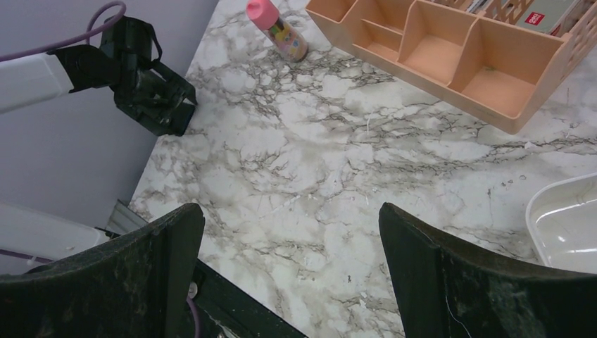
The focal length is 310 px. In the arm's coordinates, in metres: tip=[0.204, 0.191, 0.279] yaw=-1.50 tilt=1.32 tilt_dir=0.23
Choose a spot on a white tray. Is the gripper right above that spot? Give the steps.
White tray: pixel (562, 205)
Where the gripper would land: (417, 260)
Gap right in the image ≈ 0.147 m
Gap up in the image ≈ 0.042 m
Image right, in the arm's axes = (cos(yaw), sin(yaw)) = (cos(-1.50), sin(-1.50)) = (0.071, -0.997)
Image up, in the arm's axes = (-sin(yaw), cos(yaw)) = (0.997, 0.071)
Move = gap right × image right + gap up × image up = 0.147 × (0.071, -0.997) + 0.042 × (0.997, 0.071) = (0.052, -0.144) m
Goal = tip + move = (0.204, 0.191) + (0.052, -0.144) = (0.256, 0.047) m
Length of the move = √(0.052² + (-0.144)²) = 0.153 m
Lined up (within 0.02 m)? 0.153 ≥ 0.02, so no
